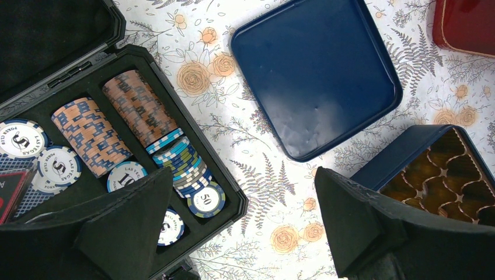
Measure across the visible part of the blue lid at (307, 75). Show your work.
Actual span ≈ 18.9 cm
Edge pixels: (258, 101), (381, 38)
Apparent span = sqrt((381 - 258)^2 + (101 - 38)^2) = 138 px
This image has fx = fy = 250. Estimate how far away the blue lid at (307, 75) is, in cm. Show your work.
Distance from the camera = focal length * actual span / apparent span = 250 * 18.9 / 138 = 34.2 cm
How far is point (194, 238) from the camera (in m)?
0.262
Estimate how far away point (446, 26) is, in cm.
35.6
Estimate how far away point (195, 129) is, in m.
0.257
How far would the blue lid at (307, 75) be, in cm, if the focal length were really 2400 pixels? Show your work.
Distance from the camera = focal length * actual span / apparent span = 2400 * 18.9 / 138 = 328.7 cm
